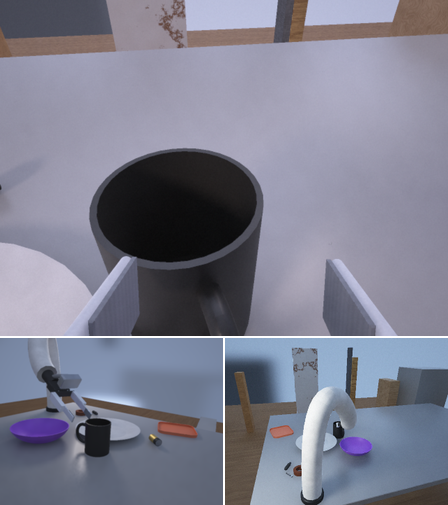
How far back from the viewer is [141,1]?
1.417 meters

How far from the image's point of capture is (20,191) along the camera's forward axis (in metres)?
0.280

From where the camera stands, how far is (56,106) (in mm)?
413

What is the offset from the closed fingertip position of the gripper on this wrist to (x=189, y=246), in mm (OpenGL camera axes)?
(-26, -16, -117)

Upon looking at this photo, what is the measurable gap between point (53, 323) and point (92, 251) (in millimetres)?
62

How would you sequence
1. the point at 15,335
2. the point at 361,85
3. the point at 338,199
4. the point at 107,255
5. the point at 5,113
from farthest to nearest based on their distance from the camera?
the point at 361,85 → the point at 5,113 → the point at 338,199 → the point at 15,335 → the point at 107,255

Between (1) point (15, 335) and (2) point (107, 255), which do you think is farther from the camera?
(1) point (15, 335)

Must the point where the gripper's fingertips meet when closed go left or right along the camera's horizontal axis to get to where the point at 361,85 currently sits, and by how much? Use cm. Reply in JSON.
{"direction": "right", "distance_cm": 21.2}

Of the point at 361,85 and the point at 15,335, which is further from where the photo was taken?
the point at 361,85

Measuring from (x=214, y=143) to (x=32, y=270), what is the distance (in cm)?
21.0

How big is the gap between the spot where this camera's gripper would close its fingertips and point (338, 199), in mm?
203

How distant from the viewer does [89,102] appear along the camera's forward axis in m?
0.424

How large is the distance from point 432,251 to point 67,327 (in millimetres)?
254

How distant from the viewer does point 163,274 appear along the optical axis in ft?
0.365

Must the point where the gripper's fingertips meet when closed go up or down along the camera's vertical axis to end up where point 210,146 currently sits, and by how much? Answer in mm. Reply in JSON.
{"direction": "up", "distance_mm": 62}

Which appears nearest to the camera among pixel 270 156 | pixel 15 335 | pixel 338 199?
pixel 15 335

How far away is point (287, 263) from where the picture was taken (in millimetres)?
224

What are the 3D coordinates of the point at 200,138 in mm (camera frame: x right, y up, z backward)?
(-27, 34, -355)

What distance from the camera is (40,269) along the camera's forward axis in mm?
197

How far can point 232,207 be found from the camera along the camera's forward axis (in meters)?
0.178

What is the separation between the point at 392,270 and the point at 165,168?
0.176 m

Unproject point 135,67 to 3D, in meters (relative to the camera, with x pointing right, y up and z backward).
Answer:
(-0.152, 0.171, -0.529)

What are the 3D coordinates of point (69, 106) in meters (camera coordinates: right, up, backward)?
(-0.207, 0.082, -0.414)

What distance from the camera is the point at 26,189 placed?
0.929ft

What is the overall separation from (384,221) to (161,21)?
1505 millimetres

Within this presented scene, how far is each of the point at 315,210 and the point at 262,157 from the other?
8.7 centimetres
